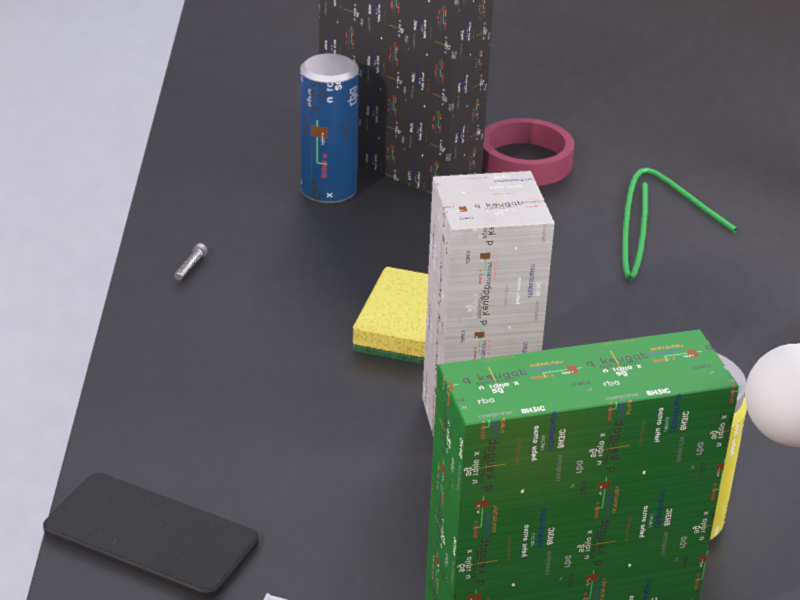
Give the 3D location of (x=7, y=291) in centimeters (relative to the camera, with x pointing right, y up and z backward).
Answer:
(-66.6, 1.4, -269.0)

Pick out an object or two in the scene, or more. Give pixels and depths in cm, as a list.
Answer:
- bolt (191,261): 139.2 cm
- box (485,271): 110.8 cm

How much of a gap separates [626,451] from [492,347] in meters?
0.221

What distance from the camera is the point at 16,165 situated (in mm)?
3036

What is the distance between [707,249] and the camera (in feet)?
4.754

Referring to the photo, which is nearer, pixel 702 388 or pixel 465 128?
pixel 702 388

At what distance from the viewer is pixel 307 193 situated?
1494 mm

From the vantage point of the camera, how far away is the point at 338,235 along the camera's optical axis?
4.758 feet

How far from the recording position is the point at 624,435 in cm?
93.6

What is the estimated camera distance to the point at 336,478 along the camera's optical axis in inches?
46.28

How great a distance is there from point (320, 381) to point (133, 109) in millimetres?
2071

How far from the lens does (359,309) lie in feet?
4.445

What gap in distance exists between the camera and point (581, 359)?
953 millimetres

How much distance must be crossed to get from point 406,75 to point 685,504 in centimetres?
60.9

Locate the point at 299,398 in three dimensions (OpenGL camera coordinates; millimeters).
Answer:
(-79, -78, -1252)

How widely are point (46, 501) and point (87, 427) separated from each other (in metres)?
1.097

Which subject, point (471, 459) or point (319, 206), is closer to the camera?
point (471, 459)

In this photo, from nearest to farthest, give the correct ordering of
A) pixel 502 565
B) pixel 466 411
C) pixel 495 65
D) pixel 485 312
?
pixel 466 411
pixel 502 565
pixel 485 312
pixel 495 65
